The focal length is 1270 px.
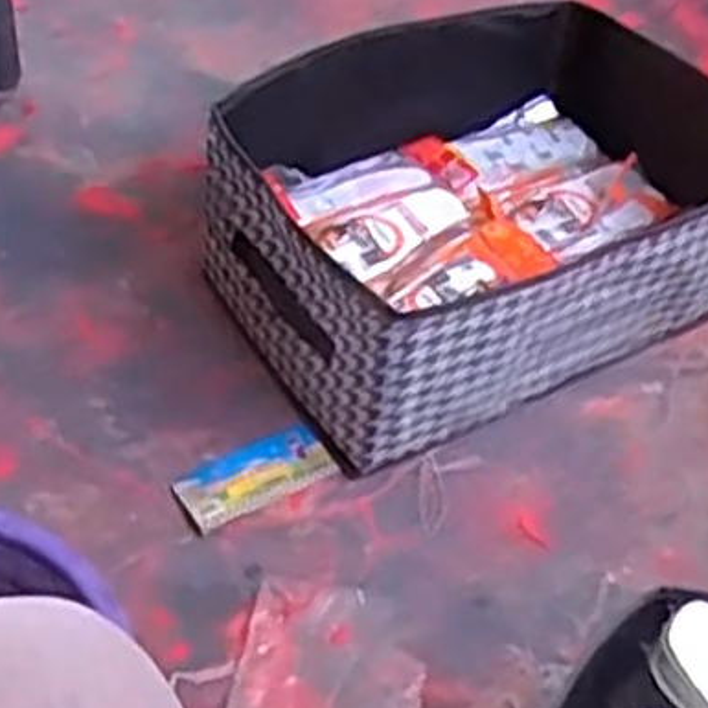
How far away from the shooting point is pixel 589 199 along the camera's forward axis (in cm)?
120.4

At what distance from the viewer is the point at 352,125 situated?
3.797 ft

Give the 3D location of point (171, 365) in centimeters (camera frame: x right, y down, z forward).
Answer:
(-15.8, 0.9, 111.0)

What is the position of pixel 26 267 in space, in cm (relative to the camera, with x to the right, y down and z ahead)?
(-30.4, -8.1, 118.6)

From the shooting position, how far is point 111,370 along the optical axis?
3.618 feet

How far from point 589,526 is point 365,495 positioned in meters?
0.18

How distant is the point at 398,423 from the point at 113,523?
23.2 cm

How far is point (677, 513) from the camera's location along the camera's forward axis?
1026 mm

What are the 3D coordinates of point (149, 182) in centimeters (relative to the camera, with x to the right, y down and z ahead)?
(-20.8, -17.4, 129.0)

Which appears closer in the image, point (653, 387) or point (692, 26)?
point (653, 387)

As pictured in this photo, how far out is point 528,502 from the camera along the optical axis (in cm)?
102.2

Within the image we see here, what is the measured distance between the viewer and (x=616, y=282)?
100.3 centimetres

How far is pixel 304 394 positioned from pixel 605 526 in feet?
0.86

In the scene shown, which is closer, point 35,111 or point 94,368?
point 94,368

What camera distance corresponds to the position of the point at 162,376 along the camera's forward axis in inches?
43.15

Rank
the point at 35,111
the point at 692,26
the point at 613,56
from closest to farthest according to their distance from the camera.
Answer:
1. the point at 613,56
2. the point at 35,111
3. the point at 692,26

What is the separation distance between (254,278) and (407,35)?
0.27 m

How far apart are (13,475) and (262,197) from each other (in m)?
0.30

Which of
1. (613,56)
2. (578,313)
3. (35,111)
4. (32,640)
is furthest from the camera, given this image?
(35,111)

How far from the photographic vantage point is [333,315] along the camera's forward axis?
3.145ft

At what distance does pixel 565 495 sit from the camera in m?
1.03

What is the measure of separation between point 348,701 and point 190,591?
14.5cm
